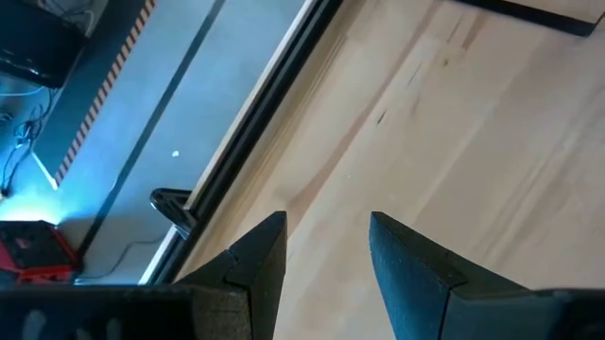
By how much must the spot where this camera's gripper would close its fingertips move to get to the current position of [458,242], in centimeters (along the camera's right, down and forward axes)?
(11.5, 3.8, 13.8)

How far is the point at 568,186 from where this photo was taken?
0.22 m

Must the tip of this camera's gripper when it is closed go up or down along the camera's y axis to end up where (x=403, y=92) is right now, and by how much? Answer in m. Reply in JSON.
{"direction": "up", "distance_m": 0.094}

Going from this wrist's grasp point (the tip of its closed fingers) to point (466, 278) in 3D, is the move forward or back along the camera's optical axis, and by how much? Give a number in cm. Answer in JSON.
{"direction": "back", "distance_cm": 4.8}

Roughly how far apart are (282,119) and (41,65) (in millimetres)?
2706

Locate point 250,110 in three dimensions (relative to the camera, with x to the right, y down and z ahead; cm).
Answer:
(-5.9, -6.7, 33.4)

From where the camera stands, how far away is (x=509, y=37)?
0.829 feet

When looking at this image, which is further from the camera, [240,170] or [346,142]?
[240,170]

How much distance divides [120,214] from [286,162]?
6.004 feet

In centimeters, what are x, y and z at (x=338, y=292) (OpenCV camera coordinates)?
(3.2, 11.1, 28.3)

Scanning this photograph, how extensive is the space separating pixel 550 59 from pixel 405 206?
161 millimetres

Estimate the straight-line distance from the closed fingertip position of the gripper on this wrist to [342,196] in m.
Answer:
0.19

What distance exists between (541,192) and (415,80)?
136mm

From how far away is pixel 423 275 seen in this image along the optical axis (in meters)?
0.07

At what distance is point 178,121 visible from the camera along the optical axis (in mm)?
1690

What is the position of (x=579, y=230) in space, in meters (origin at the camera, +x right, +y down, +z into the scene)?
(0.195, 0.042, 0.215)

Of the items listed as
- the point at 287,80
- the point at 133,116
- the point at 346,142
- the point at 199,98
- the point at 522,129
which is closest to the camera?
the point at 522,129

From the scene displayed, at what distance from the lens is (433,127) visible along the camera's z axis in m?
0.27

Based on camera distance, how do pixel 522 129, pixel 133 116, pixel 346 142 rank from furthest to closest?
pixel 133 116
pixel 346 142
pixel 522 129

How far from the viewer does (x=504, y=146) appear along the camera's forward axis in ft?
0.80

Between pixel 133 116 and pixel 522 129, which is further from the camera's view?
pixel 133 116

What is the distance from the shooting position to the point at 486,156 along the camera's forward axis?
0.812 feet

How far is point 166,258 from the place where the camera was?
36.0 cm

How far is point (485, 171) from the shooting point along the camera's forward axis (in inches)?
9.70

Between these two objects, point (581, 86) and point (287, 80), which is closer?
point (581, 86)

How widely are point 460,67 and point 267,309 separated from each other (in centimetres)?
27.2

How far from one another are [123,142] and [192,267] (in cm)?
183.7
